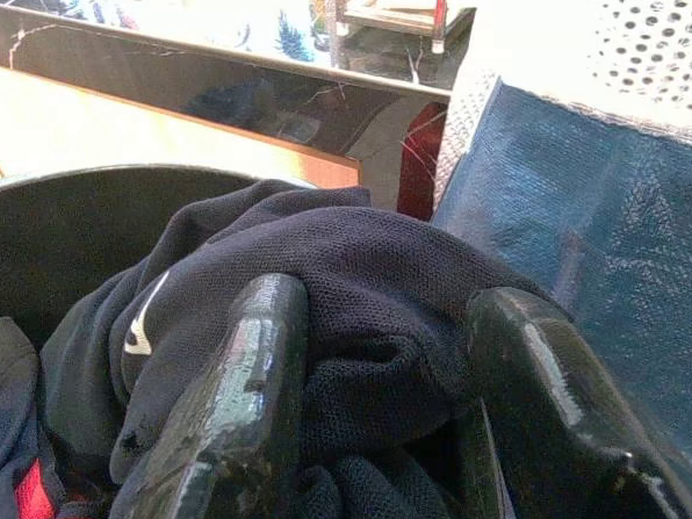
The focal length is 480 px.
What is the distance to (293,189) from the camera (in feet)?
0.536

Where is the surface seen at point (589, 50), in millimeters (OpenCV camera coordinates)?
(117, -101, 223)

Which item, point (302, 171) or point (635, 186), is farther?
point (302, 171)

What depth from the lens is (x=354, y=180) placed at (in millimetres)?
522

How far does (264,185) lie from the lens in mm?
173

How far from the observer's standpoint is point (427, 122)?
1.374 feet

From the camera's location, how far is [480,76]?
310mm

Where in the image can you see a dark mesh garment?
(358, 276)

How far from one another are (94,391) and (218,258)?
13.3cm

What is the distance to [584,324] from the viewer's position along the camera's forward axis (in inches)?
11.89

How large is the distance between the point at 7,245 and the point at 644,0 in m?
0.298

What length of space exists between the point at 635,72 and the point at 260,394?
232 millimetres

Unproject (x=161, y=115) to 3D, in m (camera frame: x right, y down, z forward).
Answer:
(-0.256, -0.201, 0.651)

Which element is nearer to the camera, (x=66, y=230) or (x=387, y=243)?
(x=387, y=243)

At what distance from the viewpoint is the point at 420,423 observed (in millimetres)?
95

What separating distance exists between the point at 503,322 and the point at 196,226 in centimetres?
12.9

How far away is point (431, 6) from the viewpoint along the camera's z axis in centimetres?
45.5

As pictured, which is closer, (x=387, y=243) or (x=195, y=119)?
(x=387, y=243)
